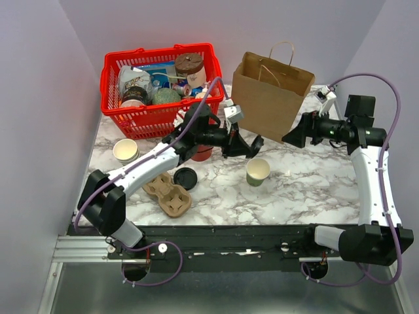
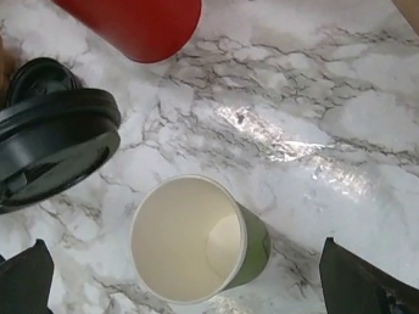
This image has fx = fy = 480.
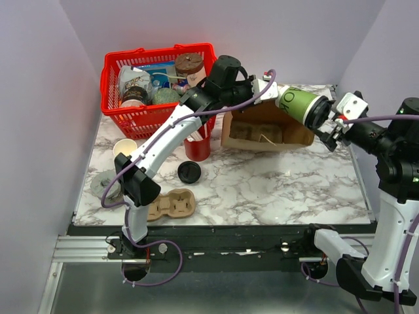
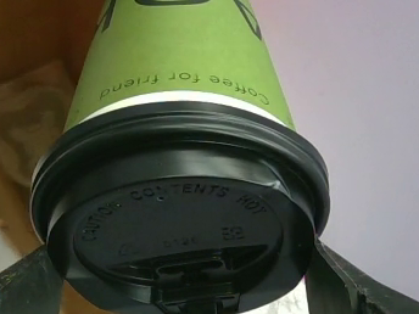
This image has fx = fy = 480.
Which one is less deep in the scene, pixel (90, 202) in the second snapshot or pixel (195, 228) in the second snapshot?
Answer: pixel (195, 228) in the second snapshot
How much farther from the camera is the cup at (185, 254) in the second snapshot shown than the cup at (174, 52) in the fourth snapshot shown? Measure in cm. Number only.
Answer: 27.2
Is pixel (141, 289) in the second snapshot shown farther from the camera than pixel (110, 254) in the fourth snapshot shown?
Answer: Yep.
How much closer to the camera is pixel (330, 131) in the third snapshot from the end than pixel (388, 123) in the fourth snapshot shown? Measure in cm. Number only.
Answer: 27.0
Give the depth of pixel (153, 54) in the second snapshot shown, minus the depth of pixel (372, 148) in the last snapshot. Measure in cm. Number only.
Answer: -22.1
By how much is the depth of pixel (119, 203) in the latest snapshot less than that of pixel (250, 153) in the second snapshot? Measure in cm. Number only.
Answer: 32.6
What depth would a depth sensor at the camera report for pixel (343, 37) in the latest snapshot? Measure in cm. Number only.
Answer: 67.6
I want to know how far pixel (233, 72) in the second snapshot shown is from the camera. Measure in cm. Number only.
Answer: 46.5
